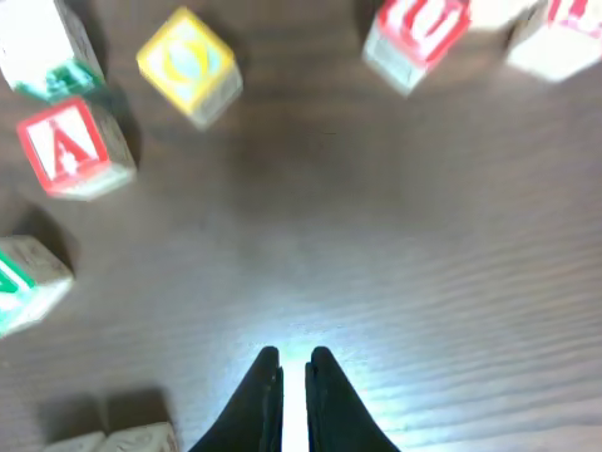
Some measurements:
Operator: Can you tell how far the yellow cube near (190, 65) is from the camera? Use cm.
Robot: Estimated at 16.1 centimeters.
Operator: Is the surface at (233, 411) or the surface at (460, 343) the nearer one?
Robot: It's the surface at (233, 411).
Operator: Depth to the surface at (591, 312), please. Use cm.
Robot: Somewhere near 19.9 centimeters.
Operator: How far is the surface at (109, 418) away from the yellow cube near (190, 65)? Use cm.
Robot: About 16.6 centimeters, straight-line.
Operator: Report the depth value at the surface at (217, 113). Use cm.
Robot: I'd estimate 19.2 centimeters.
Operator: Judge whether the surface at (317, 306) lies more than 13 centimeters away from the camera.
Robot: Yes.
